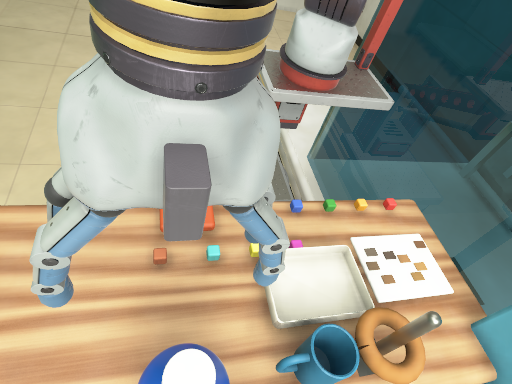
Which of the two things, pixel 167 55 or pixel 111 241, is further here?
pixel 111 241

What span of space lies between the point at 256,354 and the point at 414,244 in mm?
423

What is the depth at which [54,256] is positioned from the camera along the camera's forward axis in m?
0.16

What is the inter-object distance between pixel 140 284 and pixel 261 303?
20.0 cm

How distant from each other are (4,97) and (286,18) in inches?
111.96

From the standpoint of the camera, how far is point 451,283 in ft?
2.16

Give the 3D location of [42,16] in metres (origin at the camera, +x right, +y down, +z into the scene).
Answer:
(-1.623, -1.334, 2.436)

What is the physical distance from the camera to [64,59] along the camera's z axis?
7.053 feet

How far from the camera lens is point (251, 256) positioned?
58.8cm

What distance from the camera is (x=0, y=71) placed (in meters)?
1.93

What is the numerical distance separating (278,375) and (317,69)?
24.57 inches

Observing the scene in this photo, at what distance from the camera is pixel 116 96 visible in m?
0.11

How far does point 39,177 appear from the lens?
59.50 inches

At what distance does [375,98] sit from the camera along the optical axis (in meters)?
0.82

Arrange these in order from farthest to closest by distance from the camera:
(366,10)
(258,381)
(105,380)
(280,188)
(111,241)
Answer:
1. (366,10)
2. (280,188)
3. (111,241)
4. (258,381)
5. (105,380)

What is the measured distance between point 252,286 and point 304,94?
459 mm

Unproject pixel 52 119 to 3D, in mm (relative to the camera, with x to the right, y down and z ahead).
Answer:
(-1124, -401, 1771)

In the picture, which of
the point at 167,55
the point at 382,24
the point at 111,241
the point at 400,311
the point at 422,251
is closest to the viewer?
the point at 167,55

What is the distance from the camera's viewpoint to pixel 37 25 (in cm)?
234.1

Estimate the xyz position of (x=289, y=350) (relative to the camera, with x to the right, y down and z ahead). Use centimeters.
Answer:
(5.2, 24.7, 49.9)

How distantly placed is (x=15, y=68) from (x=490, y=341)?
8.458 ft

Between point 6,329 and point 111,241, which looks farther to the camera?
point 111,241

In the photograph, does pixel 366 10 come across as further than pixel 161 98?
Yes
